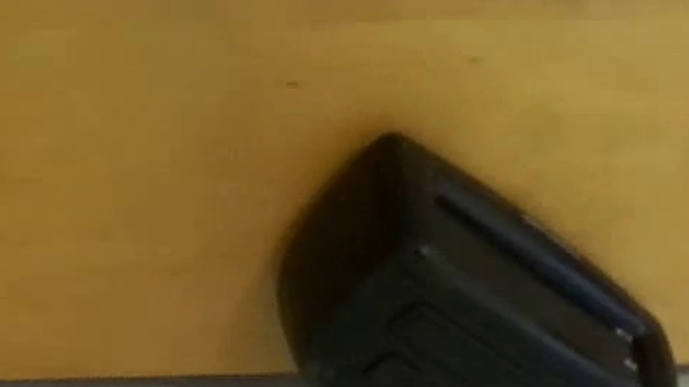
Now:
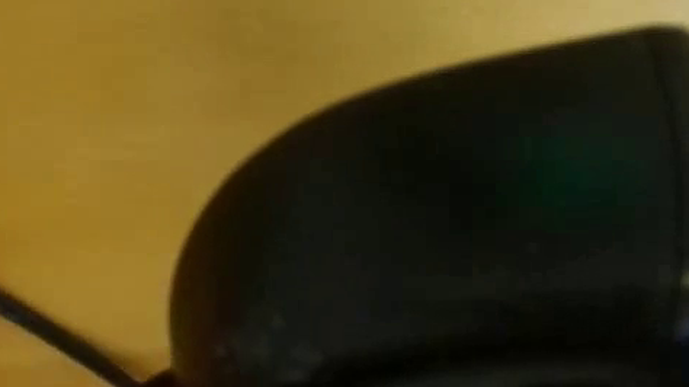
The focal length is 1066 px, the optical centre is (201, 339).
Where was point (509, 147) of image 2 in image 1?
moved
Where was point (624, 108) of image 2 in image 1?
moved
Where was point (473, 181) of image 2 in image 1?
moved
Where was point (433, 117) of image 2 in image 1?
moved
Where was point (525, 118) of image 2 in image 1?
moved
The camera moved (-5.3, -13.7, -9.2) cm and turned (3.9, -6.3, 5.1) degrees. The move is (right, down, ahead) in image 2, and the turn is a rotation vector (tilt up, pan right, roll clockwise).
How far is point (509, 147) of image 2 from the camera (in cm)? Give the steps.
Match in image 1: it moved, so can't triangulate
Depth by eye ≈ 11.5 cm
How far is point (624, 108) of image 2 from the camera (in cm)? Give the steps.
Match in image 1: it moved, so can't triangulate
Depth by eye ≈ 11.2 cm
